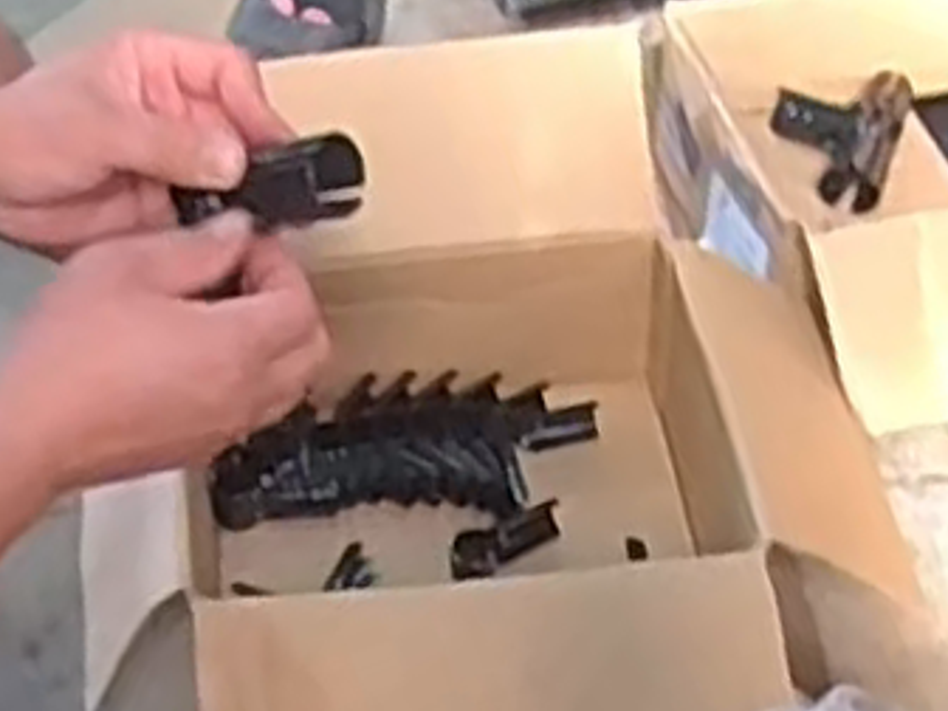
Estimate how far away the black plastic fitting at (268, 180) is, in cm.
70.0
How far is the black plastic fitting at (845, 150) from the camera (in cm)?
120.2
